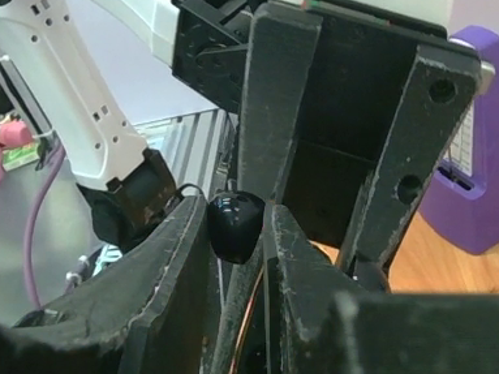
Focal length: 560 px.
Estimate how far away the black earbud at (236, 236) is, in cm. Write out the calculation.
Physical span ≈ 1.8 cm
Opposite edges: (236, 192), (236, 263)
Span in pixels = 263 - 192 = 71 px
Depth = focal length * physical span / span in pixels = 560 * 1.8 / 71 = 14.2 cm
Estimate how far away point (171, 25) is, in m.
0.31
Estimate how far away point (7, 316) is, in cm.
63.8
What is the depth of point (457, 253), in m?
0.54
